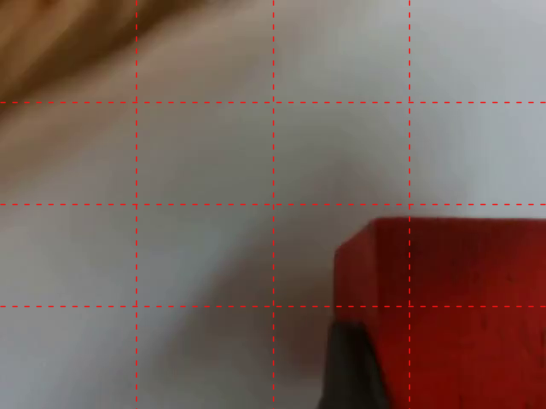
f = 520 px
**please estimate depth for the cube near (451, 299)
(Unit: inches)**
That's 4.1 in.

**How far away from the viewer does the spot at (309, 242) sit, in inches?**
Close to 6.9 in.

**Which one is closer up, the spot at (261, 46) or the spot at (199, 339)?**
The spot at (199, 339) is nearer.

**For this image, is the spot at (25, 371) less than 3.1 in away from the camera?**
No.

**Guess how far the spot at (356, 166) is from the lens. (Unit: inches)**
Depth: 7.2 in.

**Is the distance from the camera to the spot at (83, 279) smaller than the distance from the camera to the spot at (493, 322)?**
No.

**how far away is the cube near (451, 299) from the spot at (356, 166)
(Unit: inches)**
They're about 3.3 in apart.

